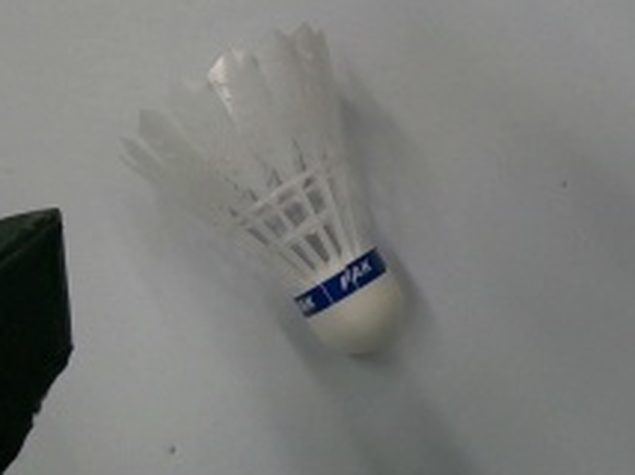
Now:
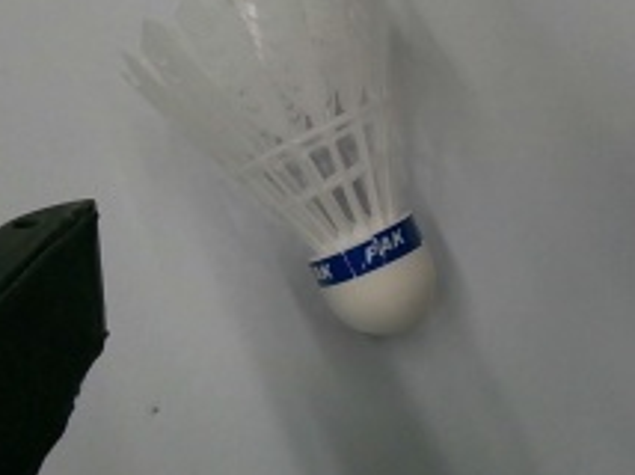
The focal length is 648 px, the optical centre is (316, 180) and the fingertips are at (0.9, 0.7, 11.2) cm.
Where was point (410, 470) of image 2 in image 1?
[403, 471]
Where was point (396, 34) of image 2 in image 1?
[345, 103]
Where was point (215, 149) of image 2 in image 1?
[205, 211]
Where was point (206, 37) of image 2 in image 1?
[192, 117]
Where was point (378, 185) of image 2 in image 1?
[344, 225]
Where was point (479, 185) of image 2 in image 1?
[430, 221]
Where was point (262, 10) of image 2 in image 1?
[235, 91]
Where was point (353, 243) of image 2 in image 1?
[329, 275]
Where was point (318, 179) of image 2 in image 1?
[294, 226]
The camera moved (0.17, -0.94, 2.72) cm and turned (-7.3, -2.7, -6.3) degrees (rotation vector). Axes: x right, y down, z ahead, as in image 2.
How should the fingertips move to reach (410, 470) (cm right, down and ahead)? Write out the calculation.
Match in image 1: (403, 471)
Lens distortion: small
Corrected for the turn = (403, 471) rotated by (7.3, 2.7, 6.3) degrees = (403, 387)
Shift in y = 387 - 470 = -83 px
Pixels from centre = 387 - 180 = 207 px
Depth = (focal length × move down - pixels from centre × move ahead) / shift = (648 × (-0.94) - 207 × 2.72) / (-83) = (-609.12 - 563.04) / (-83) = -1172.16 / (-83) = 14.1 cm
Right of the camera = (x - centre x) × depth / focal length = (410 - 316) × 14.1 / 648 = 2.0 cm
Down from the camera = (y - centre y) × depth / focal length = (470 - 180) × 14.1 / 648 = 6.3 cm
From the fingertips = (right, down, depth) - fingertips = (2.0, 6.3, 14.1) - (0.9, 0.7, 11.2) = (1.1, 5.6, 2.9) cm
Between the fingers? no
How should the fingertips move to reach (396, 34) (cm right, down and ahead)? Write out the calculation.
Match in image 1: (345, 103)
Lens distortion: small
Corrected for the turn = (345, 103) rotated by (7.3, 2.7, 6.3) degrees = (390, 23)
Shift in y = 23 - 34 = -11 px
Pixels from centre = 23 - 180 = -157 px
Depth = (focal length × move down - pixels from centre × move ahead) / shift = (648 × (-0.94) - (-157) × 2.72) / (-11) = (-609.12 - (-427.04)) / (-11) = -182.08 / (-11) = 16.6 cm
Right of the camera = (x - centre x) × depth / focal length = (396 - 316) × 16.6 / 648 = 2.0 cm
Down from the camera = (y - centre y) × depth / focal length = (34 - 180) × 16.6 / 648 = -3.7 cm
From the fingertips = (right, down, depth) - fingertips = (2.0, -3.7, 16.6) - (0.9, 0.7, 11.2) = (1.1, -4.4, 5.4) cm
Between the fingers? no
